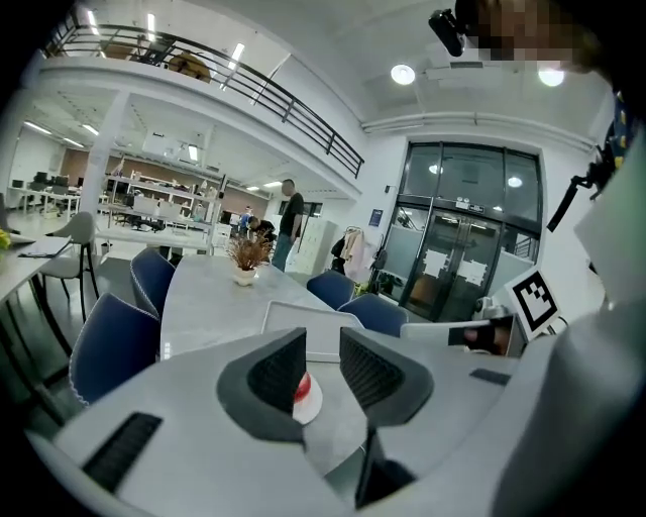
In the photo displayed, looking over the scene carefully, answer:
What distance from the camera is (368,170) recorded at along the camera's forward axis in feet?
12.87

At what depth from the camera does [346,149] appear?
141.89 inches

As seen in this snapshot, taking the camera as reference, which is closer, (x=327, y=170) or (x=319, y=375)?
(x=319, y=375)

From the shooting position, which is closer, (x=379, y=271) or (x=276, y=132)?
(x=276, y=132)

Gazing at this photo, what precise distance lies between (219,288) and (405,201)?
4085mm

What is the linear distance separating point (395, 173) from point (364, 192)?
950 mm

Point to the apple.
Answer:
(301, 385)

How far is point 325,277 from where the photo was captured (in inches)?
47.46

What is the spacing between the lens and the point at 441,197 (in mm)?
2895

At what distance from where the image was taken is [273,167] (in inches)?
146.97

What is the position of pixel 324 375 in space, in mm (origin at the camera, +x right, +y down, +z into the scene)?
(6, 308, 336)

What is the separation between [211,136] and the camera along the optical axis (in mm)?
2302

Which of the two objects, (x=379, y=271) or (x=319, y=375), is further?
(x=379, y=271)

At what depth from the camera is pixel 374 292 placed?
11.087 ft

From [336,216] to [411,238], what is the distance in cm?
223.2

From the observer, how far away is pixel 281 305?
58.6cm

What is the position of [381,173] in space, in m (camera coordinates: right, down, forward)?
(1.591, -2.245, 3.677)

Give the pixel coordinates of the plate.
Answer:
(311, 405)

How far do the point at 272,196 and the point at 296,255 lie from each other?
310.4cm
